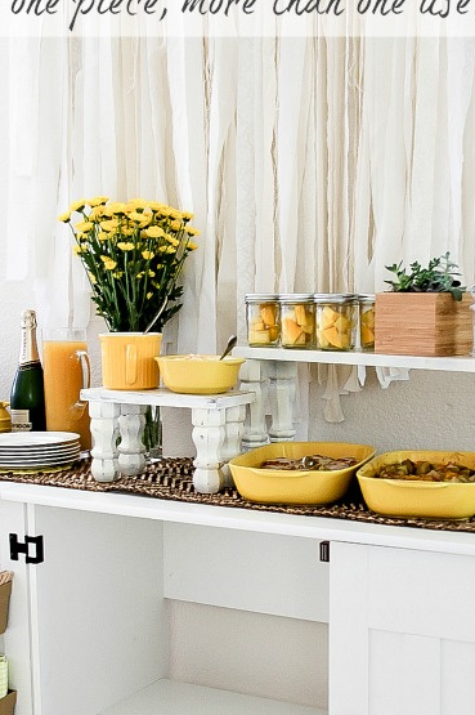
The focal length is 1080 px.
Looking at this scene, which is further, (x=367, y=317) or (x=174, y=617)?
(x=174, y=617)

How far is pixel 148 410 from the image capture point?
8.60 ft

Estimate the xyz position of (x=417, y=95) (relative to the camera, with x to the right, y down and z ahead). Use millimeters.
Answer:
(386, -558, 2348)

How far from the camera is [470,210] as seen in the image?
2.33 metres

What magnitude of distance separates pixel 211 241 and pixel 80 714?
1.15 m

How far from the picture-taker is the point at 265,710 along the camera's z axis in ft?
8.39

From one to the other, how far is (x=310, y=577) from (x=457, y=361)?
2.54ft

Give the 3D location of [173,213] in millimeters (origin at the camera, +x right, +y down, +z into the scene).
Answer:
(-150, -334, 2541)

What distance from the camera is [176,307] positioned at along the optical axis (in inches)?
103

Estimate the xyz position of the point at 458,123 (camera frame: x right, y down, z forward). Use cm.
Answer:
(47, -49, 231)

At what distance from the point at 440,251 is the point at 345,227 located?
230mm

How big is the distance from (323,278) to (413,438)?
0.42 meters

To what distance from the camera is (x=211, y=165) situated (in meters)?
2.60

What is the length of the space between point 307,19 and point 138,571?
4.51 ft

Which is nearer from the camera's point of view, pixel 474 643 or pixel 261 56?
pixel 474 643

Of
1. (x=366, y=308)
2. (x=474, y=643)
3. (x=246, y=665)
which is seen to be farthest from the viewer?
(x=246, y=665)

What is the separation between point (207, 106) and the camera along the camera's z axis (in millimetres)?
2626

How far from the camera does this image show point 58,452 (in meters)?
2.53

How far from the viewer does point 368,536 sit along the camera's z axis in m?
1.95

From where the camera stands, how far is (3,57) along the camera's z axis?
3.02m

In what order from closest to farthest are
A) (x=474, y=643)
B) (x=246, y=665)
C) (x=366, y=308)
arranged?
(x=474, y=643) → (x=366, y=308) → (x=246, y=665)

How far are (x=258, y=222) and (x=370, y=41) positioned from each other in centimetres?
47

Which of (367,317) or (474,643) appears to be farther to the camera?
(367,317)
